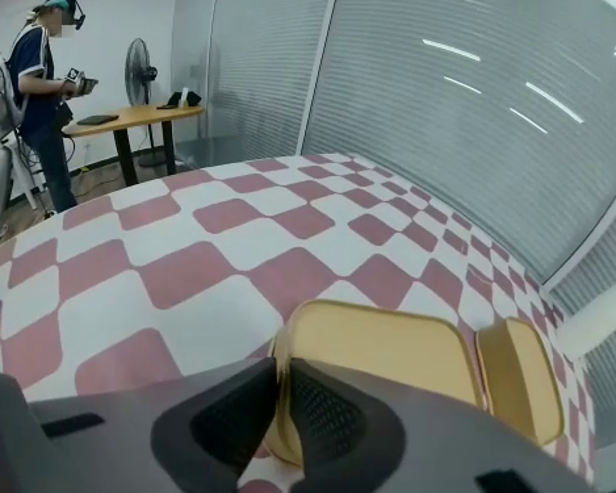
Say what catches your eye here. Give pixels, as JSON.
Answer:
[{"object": "person", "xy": [44, 78]}]

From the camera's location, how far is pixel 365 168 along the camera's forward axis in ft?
1.871

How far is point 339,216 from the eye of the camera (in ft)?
1.040

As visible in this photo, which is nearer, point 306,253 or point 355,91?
point 306,253

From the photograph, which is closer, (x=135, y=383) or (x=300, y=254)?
(x=135, y=383)

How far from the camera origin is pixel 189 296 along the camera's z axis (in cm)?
15.3

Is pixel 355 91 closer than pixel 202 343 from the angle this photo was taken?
No

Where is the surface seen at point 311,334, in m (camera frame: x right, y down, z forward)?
(0.004, 0.065, 0.138)

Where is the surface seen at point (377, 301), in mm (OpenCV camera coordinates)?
(76, 58, 204)

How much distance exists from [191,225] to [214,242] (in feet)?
0.153

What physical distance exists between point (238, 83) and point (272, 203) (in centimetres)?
122.1

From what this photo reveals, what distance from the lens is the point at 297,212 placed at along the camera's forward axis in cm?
29.5

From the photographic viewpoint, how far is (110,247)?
0.163 meters

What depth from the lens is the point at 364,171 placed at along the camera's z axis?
546 mm

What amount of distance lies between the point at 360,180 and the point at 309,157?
0.159 m

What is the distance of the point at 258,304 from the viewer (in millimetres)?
167

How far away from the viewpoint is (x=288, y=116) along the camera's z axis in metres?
0.868

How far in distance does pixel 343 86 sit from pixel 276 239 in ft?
2.445
